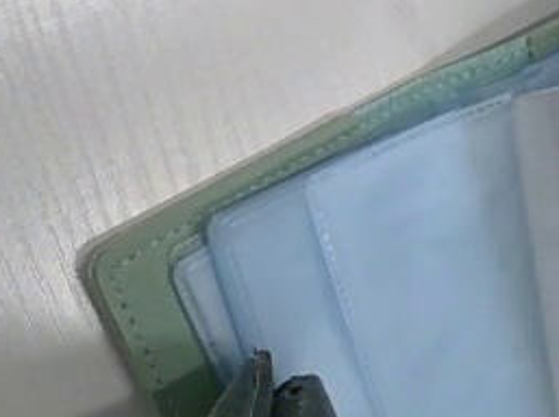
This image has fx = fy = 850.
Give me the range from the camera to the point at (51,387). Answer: Roughly 0.134 metres.
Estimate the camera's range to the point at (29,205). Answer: 0.132 metres or so.
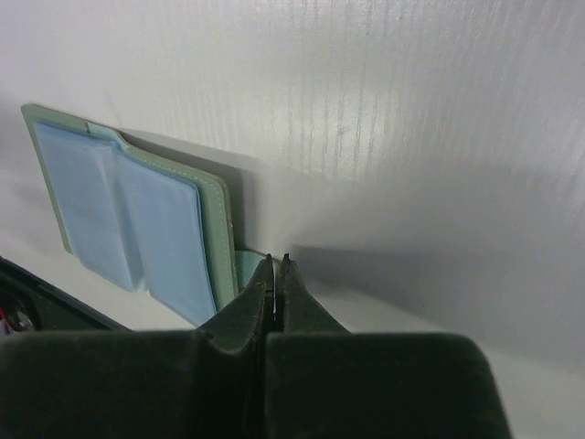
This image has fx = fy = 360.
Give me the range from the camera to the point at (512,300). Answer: Roughly 0.115 metres.
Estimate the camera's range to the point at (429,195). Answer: 0.114 metres or so.
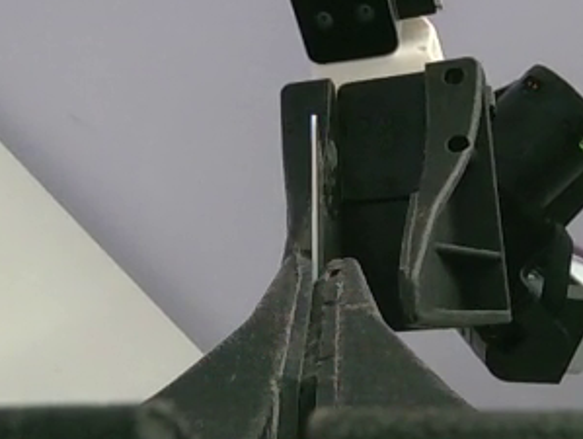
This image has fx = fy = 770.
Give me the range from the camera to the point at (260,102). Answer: Roughly 0.843 metres.
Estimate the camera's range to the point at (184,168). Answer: 0.866 metres or so.
